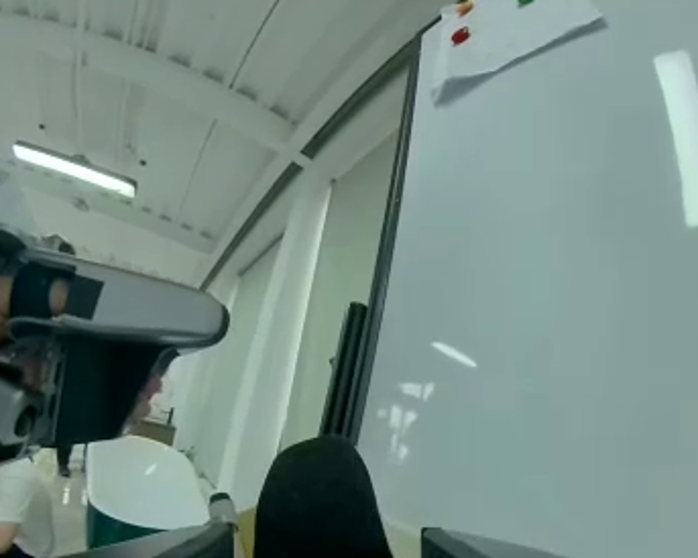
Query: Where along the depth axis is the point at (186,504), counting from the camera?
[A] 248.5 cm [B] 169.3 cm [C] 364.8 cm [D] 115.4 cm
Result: [D] 115.4 cm
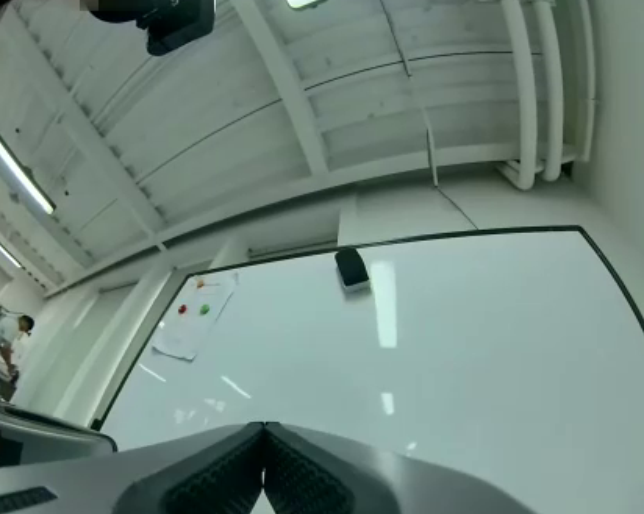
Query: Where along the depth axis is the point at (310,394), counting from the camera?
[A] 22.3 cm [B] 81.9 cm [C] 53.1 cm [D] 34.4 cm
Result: [D] 34.4 cm
